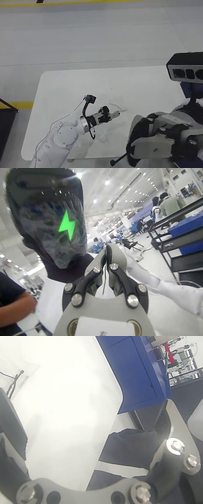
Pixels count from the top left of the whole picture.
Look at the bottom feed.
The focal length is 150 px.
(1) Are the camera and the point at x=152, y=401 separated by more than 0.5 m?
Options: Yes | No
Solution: Yes
